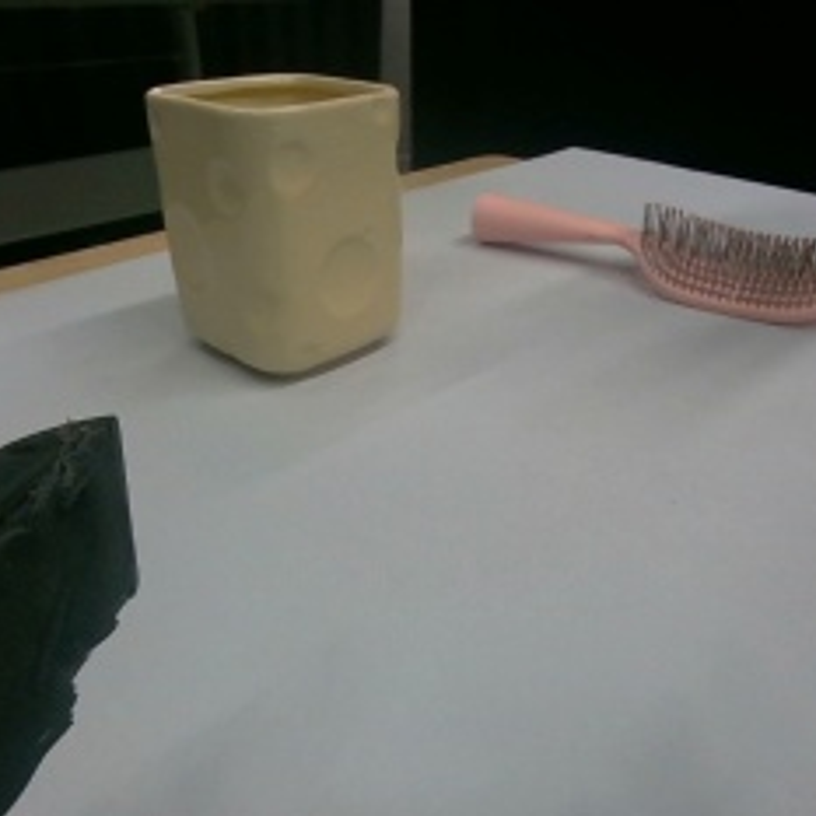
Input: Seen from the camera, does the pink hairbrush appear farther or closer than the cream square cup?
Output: Farther.
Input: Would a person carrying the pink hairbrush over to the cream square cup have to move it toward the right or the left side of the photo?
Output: Left.
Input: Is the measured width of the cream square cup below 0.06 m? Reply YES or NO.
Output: NO.
